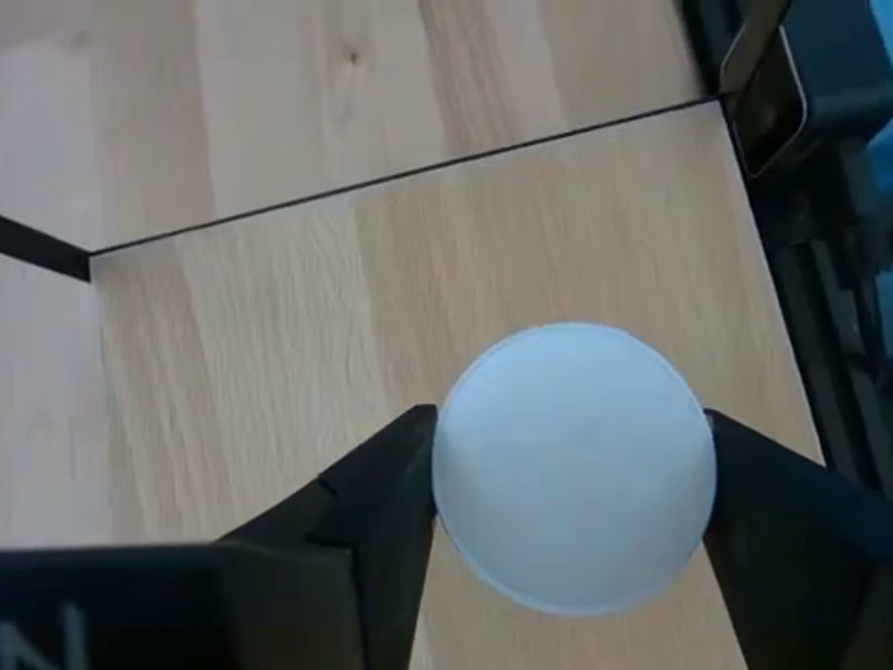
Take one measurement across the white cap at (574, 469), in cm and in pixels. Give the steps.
Physical span ≈ 4.5 cm
Edges: (574, 324), (574, 615)
Span in pixels = 615 − 324 = 291 px
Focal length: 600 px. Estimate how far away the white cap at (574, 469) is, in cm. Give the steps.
Depth = focal length × physical span / span in pixels = 600 × 4.5 / 291 = 9.3 cm
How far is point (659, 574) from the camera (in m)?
0.091
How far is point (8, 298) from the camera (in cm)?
24.0
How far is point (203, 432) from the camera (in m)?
0.173
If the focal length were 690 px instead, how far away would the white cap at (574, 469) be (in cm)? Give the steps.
Depth = focal length × physical span / span in pixels = 690 × 4.5 / 291 = 10.7 cm
